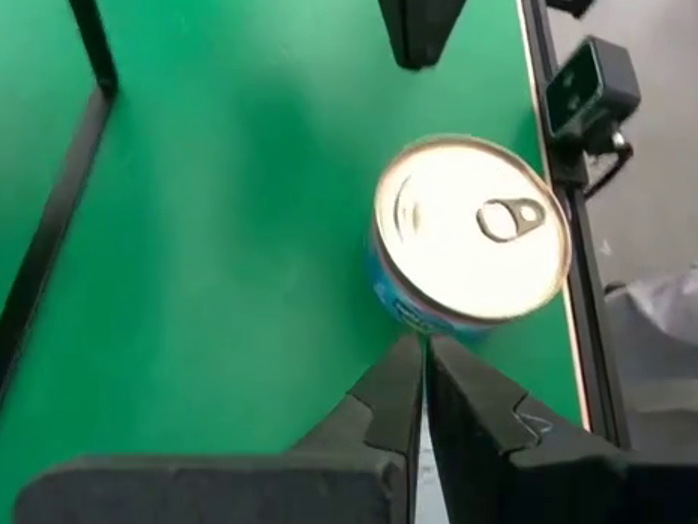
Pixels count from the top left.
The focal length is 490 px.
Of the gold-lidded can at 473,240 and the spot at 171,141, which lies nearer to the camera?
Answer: gold-lidded can at 473,240
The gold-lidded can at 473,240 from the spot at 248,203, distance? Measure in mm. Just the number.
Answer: 104
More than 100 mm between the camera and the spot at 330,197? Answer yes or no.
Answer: Yes
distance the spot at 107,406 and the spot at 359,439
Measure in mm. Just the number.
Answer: 152
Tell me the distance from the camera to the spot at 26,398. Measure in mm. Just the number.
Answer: 177
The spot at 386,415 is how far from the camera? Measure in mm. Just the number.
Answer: 67
